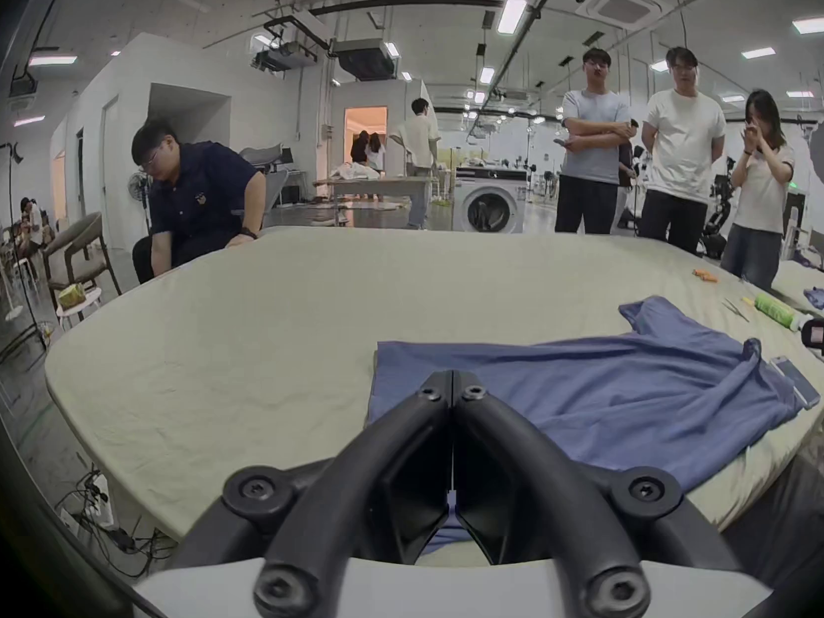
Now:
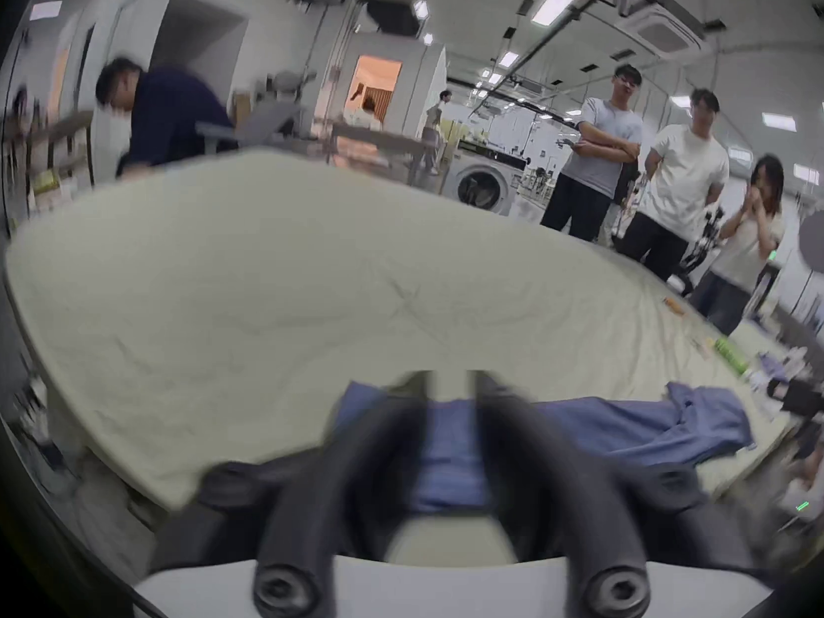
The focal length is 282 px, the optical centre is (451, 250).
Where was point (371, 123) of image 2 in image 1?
[368, 174]
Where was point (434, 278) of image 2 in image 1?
[440, 317]
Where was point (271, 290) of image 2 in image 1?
[283, 361]
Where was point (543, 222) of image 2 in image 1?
[557, 227]
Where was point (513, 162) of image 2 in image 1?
[513, 176]
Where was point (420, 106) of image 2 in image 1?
[415, 143]
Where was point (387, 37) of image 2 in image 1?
[367, 84]
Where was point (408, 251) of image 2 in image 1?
[413, 295]
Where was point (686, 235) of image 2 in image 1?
[702, 197]
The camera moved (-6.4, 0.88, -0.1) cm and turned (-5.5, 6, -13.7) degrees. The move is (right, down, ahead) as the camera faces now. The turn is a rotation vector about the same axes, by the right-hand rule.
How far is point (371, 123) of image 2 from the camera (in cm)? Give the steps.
Same point in image 1: (368, 174)
Lens distortion: too large to triangulate
Depth by eye ≈ 211.8 cm
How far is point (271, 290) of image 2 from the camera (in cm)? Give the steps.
Same point in image 1: (283, 361)
Lens distortion: too large to triangulate
Depth by eye ≈ 32.2 cm
